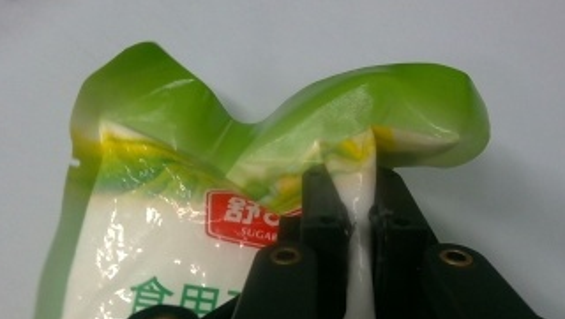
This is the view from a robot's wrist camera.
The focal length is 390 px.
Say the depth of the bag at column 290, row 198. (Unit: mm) 98 mm.
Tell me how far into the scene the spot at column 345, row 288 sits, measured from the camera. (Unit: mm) 77 mm.
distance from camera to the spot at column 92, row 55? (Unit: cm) 21.4 cm.
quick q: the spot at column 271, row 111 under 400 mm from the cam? Yes.
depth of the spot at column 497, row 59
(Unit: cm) 17.2 cm.
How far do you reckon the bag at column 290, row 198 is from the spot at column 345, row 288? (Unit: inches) 1.1 in.
